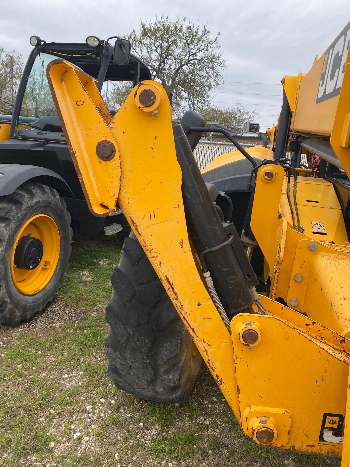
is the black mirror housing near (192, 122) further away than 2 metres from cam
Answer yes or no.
yes

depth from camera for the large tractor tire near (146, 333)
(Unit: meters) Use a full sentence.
Looking through the camera, the large tractor tire near (146, 333) is about 3.36 metres away.

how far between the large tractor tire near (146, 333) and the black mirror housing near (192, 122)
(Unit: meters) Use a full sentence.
A string stretched from the large tractor tire near (146, 333) to the black mirror housing near (192, 122) would measure 1.47 metres.

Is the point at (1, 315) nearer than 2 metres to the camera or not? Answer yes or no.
no

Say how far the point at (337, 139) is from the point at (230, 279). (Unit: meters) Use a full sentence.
Going straight from the point at (337, 139) to the point at (230, 279) covers 0.99 metres.

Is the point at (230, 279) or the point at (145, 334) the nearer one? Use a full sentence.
Weighing the point at (230, 279) against the point at (145, 334) for camera distance, the nearer is the point at (230, 279).

